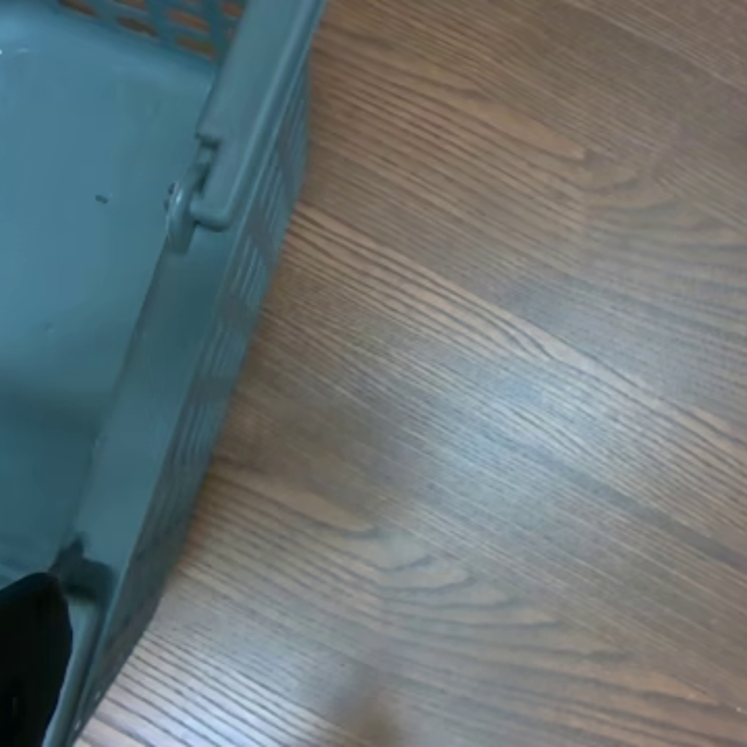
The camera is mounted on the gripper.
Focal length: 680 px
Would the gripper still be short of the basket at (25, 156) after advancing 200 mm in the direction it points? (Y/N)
Y

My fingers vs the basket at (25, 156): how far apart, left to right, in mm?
239 mm left

